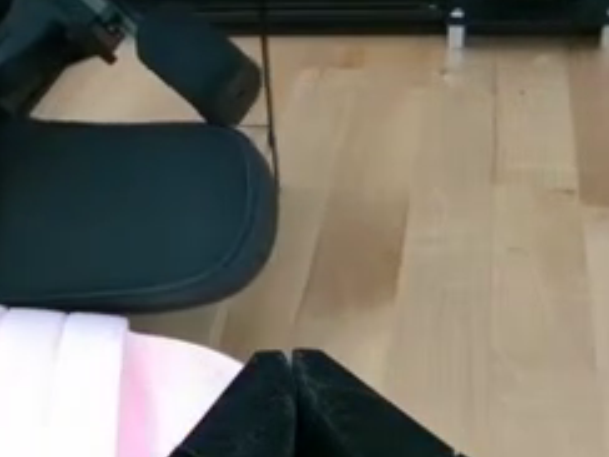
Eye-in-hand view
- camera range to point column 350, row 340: 0.40 metres
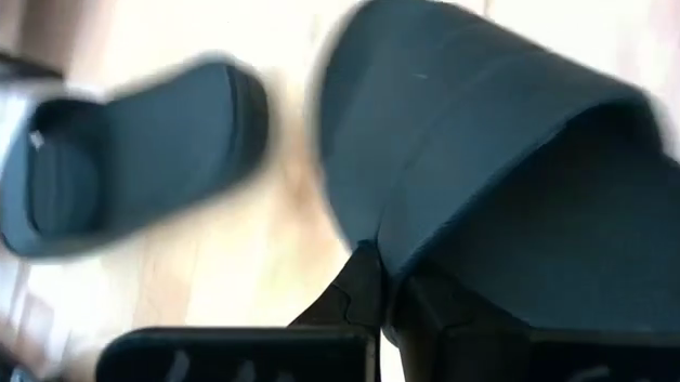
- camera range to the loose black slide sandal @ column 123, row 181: 0.22 metres
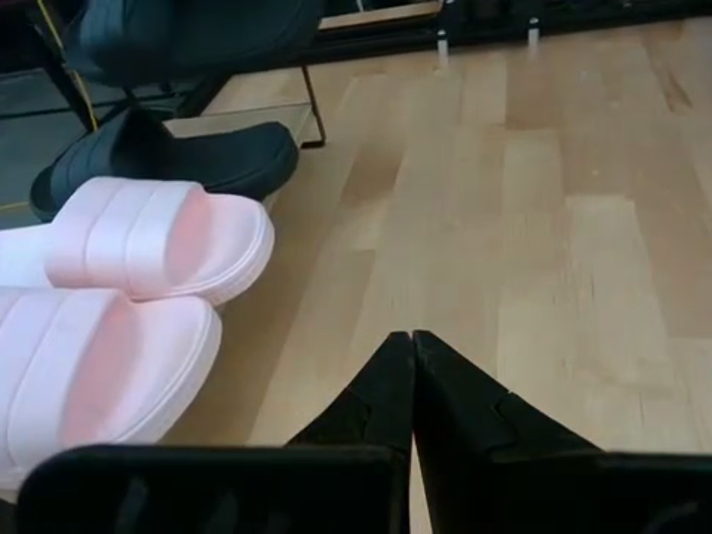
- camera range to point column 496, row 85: 0.52 metres
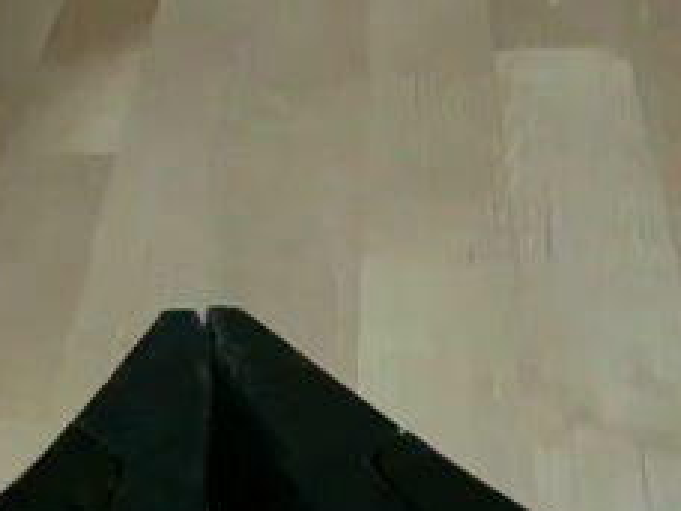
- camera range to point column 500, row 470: 0.28 metres
